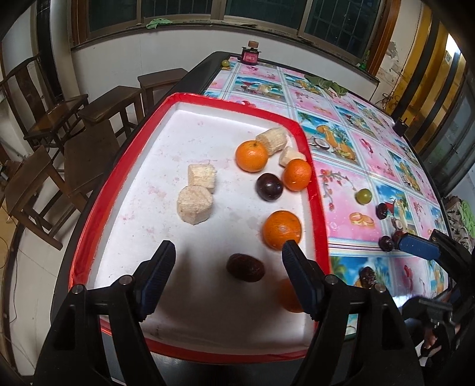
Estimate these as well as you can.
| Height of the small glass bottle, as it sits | 0.083 meters |
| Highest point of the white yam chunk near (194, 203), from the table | 0.034 meters |
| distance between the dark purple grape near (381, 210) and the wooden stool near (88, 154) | 0.890 meters |
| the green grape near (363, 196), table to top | 0.019 meters |
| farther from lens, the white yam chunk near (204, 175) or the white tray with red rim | the white yam chunk |
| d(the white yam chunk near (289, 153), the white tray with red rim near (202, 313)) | 0.196 meters |
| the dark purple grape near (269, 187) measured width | 0.029 meters |
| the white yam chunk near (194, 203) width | 0.029 meters |
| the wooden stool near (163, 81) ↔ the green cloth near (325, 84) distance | 1.001 meters |
